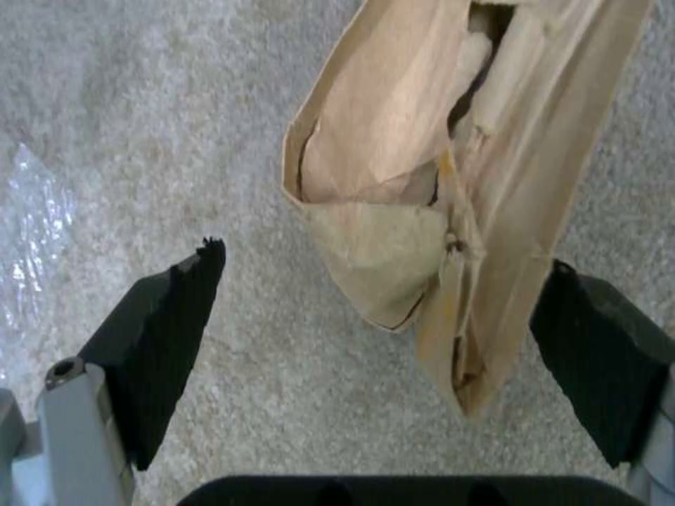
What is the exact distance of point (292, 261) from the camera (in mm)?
165

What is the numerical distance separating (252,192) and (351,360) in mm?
77

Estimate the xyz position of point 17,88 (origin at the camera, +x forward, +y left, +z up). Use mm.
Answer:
(194, 182, 72)

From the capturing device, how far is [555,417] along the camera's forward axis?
0.474 ft

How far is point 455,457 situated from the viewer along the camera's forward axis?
15.4cm

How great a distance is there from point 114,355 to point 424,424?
12.9cm

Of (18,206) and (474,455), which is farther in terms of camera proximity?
(18,206)

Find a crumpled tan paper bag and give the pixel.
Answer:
(394, 161)

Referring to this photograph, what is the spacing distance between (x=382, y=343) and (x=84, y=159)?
177 mm

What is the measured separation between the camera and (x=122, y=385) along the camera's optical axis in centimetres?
6.8

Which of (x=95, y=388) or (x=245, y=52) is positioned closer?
(x=95, y=388)

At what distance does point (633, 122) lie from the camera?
0.133 metres

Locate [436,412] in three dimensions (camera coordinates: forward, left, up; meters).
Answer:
(0.155, -0.044, -0.053)

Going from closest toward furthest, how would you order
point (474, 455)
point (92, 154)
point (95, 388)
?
1. point (95, 388)
2. point (474, 455)
3. point (92, 154)

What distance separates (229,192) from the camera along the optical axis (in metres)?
0.170

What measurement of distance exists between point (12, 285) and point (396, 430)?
0.229 metres

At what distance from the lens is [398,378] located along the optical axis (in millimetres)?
158

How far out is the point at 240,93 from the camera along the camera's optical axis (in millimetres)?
166
